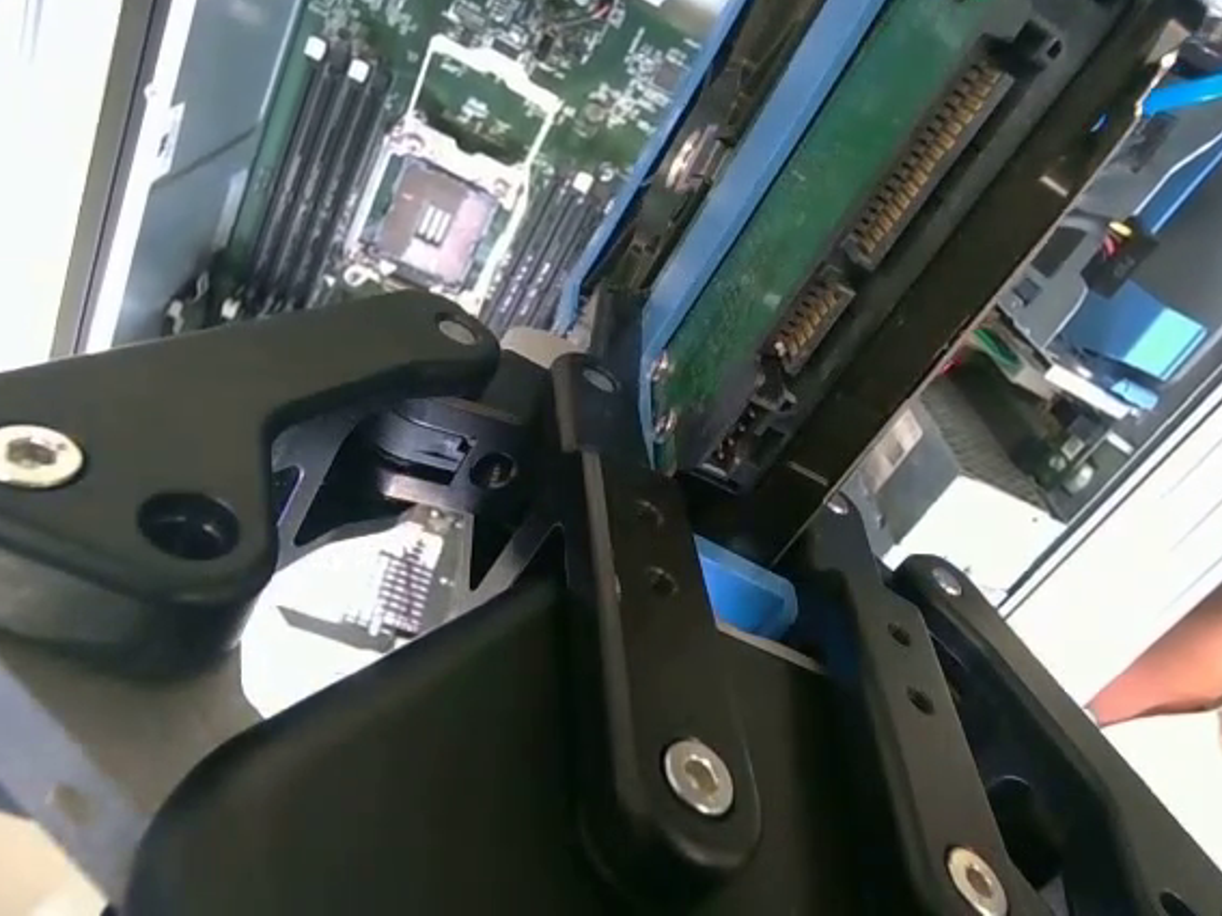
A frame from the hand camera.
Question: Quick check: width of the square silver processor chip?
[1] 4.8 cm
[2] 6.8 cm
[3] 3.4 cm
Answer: [1]

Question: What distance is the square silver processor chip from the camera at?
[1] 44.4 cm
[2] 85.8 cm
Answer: [1]

